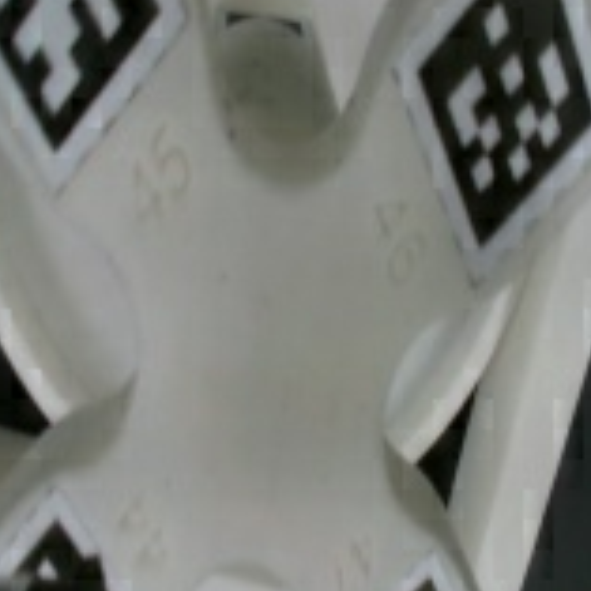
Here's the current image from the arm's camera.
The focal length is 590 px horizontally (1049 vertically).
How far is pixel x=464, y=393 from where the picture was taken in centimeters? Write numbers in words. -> twenty-three centimetres
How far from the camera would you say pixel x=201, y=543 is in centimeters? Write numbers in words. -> ten centimetres
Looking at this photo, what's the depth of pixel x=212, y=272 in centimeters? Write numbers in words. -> nine centimetres
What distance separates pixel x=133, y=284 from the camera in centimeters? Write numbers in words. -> nine centimetres
